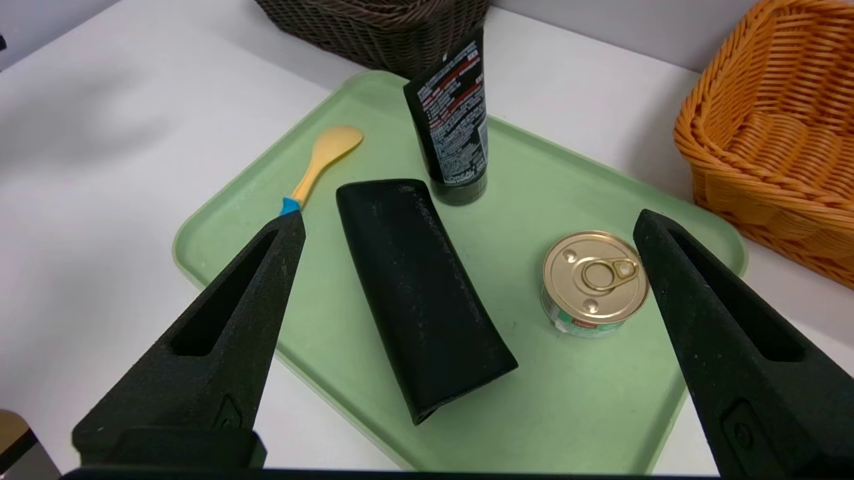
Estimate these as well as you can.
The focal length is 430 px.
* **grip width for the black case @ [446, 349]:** 2.7 inches
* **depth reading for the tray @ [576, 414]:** 10.5 inches
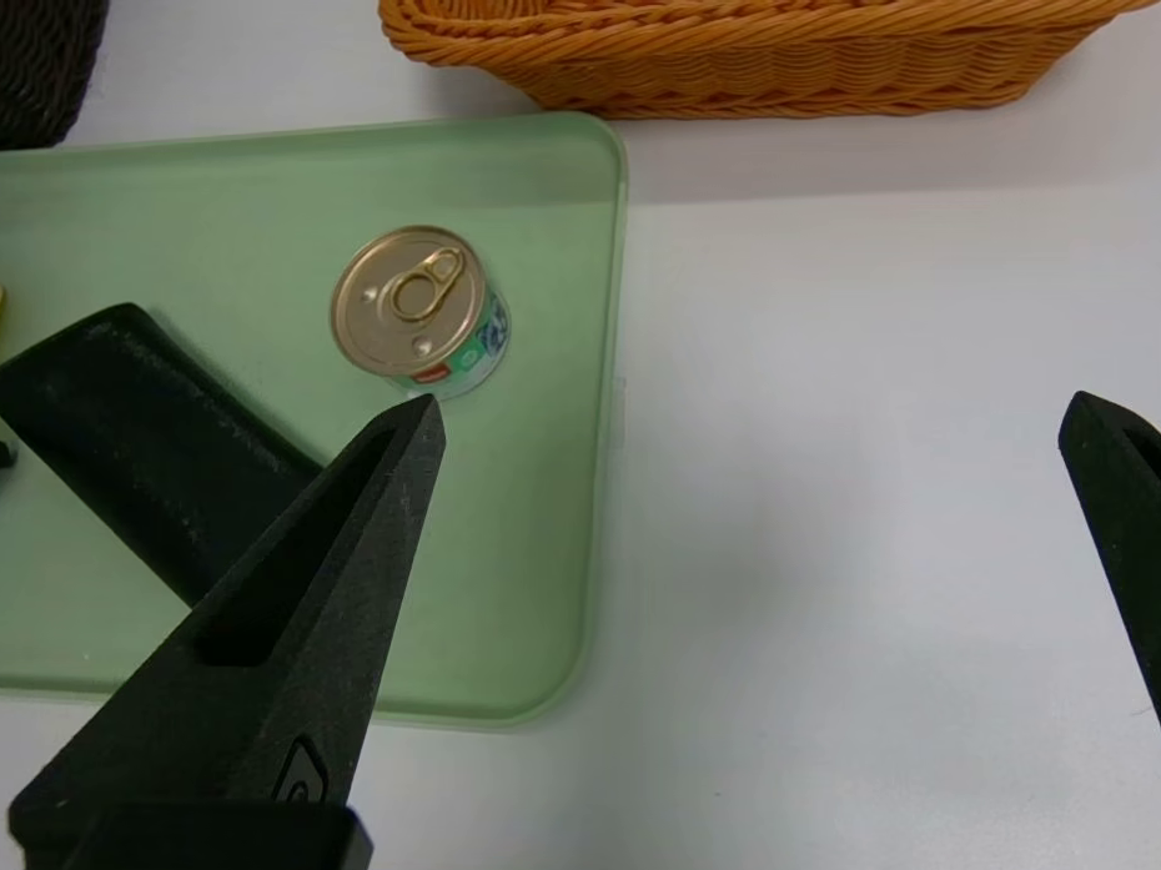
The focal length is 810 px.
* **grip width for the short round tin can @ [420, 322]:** 2.8 inches
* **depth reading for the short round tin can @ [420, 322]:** 12.6 inches
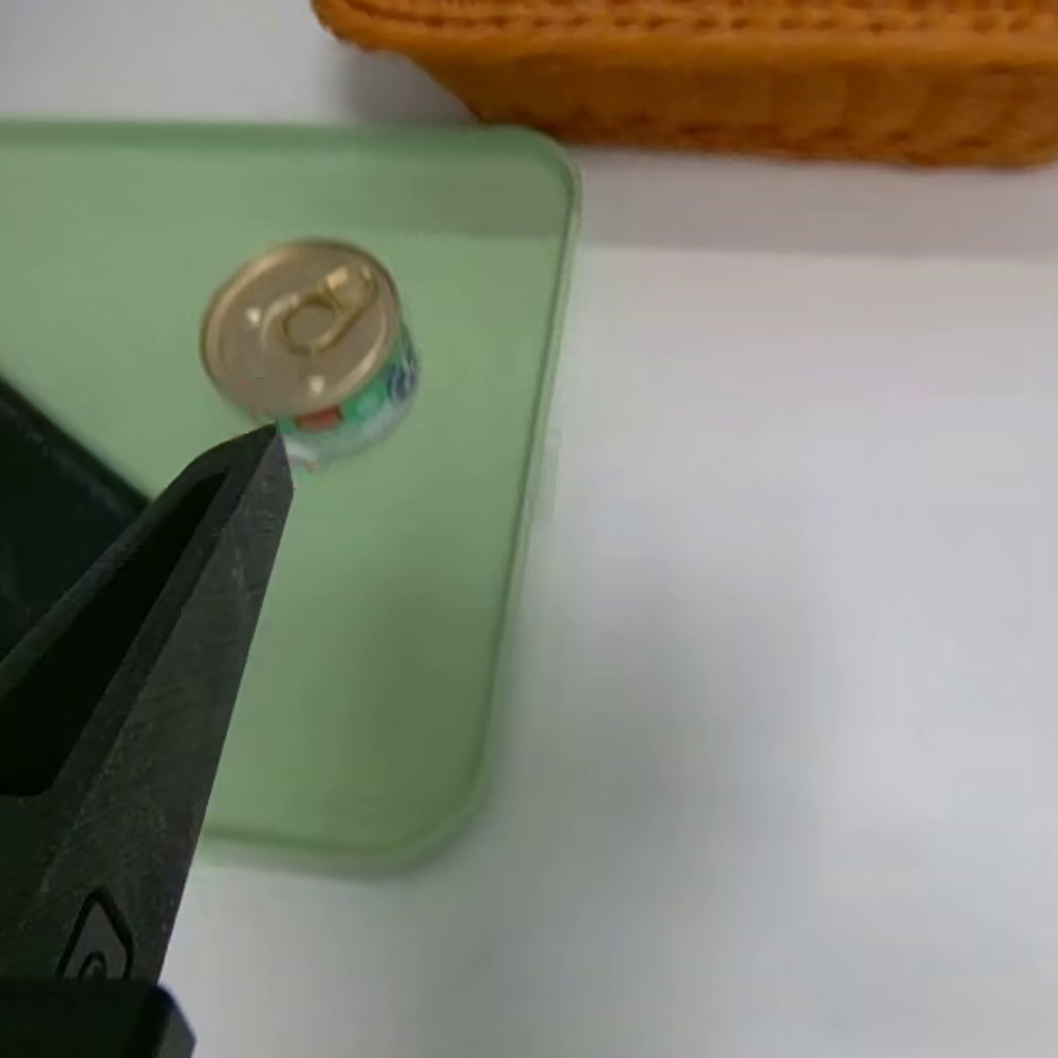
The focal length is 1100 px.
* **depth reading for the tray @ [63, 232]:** 16.8 inches
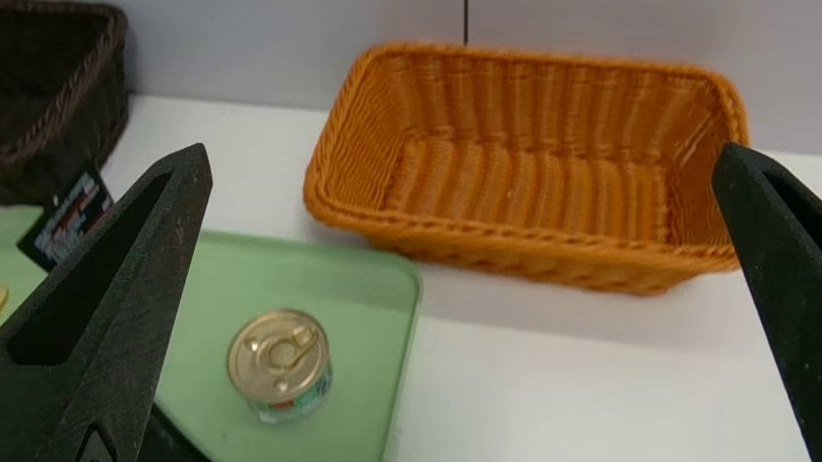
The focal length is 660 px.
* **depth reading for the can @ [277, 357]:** 16.5 inches
